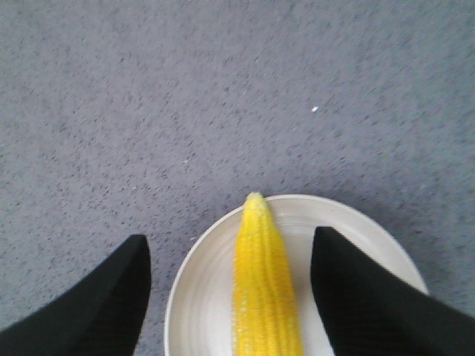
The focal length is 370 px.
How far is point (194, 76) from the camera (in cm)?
39.6
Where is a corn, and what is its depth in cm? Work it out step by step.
Position in the image: (266, 330)
Endpoints: (234, 274), (290, 274)
Apparent size = 290 − 234 = 56 px
True size ≈ 4.2 cm
Distance from the camera = focal length × true size / apparent size = 370 × 4.2 / 56 = 27.8 cm
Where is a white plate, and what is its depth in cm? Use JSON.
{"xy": [198, 308], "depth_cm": 29.7}
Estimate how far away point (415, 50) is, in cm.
36.3
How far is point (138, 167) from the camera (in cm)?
36.7
